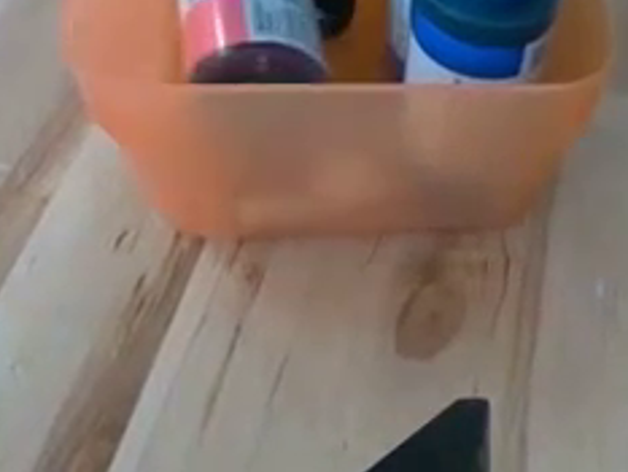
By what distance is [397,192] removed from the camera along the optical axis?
233mm

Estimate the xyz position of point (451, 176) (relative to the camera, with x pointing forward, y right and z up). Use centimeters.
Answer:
(22.6, 3.5, 1.5)

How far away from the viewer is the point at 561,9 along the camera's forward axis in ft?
0.725

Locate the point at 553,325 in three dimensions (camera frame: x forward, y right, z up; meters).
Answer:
(0.238, 0.067, -0.025)

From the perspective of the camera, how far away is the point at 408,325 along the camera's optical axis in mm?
239

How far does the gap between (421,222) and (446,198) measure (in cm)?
1.3

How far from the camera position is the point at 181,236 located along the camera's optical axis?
25.8 centimetres

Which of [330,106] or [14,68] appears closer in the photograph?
[330,106]

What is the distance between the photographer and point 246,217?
9.54 inches

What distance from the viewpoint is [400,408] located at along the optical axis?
225 millimetres

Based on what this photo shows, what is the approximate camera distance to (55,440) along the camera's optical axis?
0.225 meters

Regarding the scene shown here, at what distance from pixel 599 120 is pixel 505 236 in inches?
2.37

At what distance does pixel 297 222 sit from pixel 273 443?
0.060m

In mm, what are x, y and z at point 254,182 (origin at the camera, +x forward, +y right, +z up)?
(228, -13, 13)

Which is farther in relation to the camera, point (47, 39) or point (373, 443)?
point (47, 39)

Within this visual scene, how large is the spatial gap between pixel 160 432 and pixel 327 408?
1.58 inches

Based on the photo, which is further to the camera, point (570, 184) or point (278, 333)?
point (570, 184)

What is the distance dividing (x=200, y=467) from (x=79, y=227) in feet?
0.258

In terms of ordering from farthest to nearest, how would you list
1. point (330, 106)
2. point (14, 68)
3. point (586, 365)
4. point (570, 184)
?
point (14, 68), point (570, 184), point (586, 365), point (330, 106)

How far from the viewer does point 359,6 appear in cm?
30.1

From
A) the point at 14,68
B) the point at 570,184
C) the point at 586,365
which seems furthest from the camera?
the point at 14,68

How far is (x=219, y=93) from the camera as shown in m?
0.200

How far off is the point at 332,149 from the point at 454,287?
5.7cm
